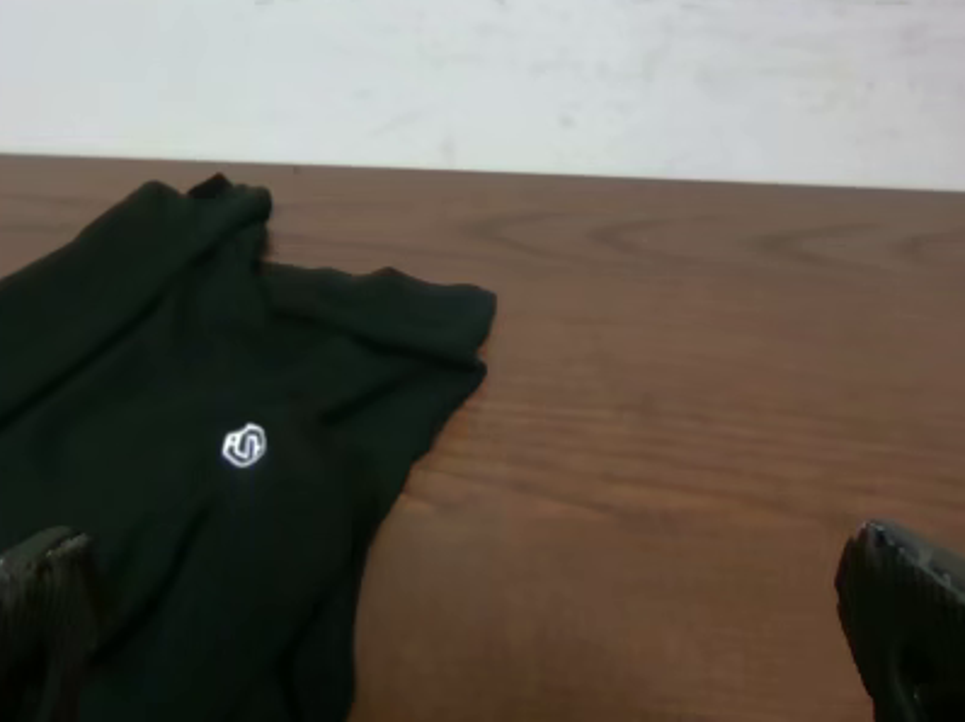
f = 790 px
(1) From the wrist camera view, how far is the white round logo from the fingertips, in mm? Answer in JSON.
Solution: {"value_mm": 230}
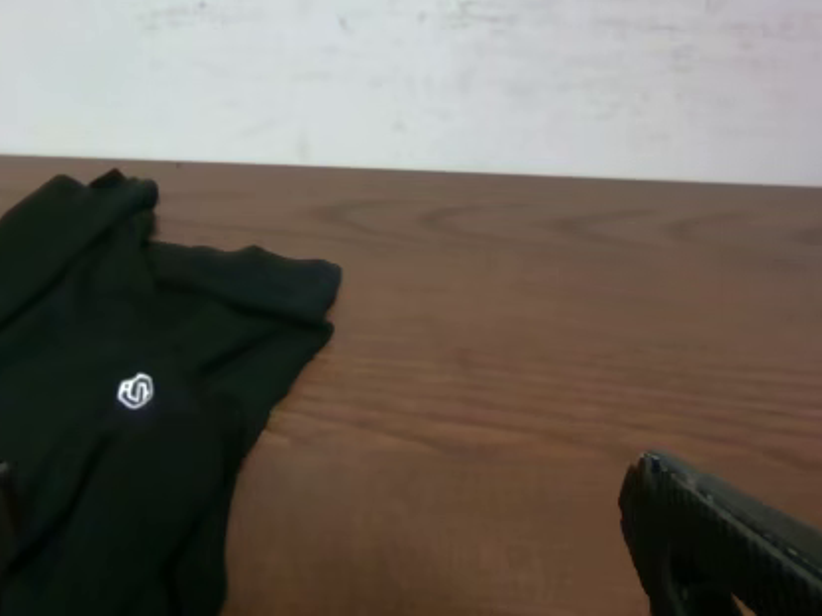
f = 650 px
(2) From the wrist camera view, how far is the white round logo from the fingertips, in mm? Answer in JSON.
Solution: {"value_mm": 231}
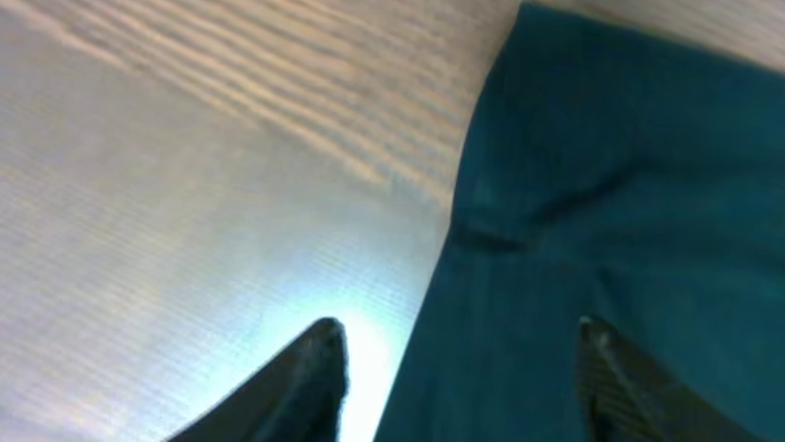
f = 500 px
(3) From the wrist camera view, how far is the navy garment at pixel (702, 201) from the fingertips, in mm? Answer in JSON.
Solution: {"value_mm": 236}
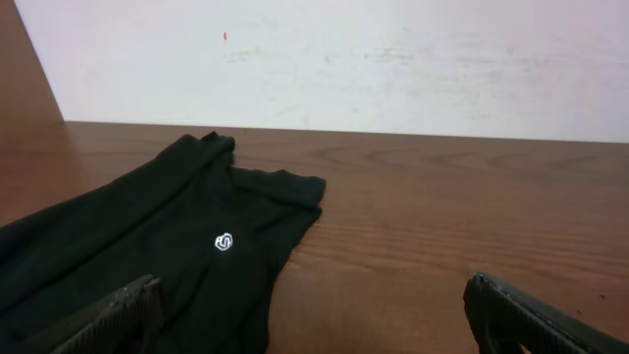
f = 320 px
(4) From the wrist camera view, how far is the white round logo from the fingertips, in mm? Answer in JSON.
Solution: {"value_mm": 230}
